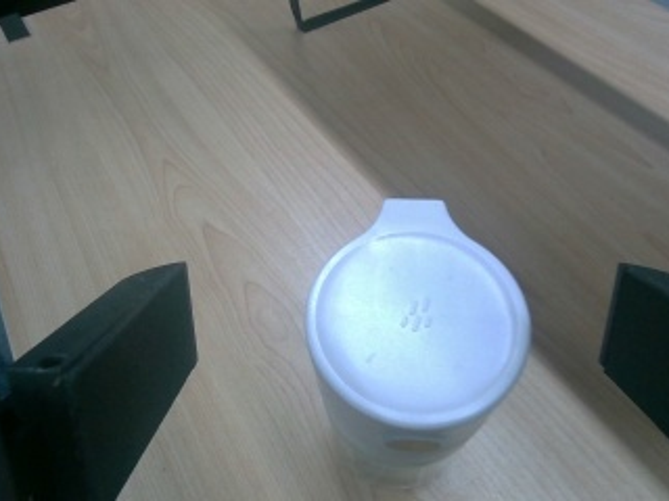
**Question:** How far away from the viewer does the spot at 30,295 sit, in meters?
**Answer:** 0.405 meters

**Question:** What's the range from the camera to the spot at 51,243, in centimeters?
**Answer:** 43.8 centimeters

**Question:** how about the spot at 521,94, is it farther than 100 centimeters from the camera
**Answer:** No

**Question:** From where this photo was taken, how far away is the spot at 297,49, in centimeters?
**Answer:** 60.8 centimeters

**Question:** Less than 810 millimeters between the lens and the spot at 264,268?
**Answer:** Yes

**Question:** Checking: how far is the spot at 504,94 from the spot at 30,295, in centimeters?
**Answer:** 53.5 centimeters

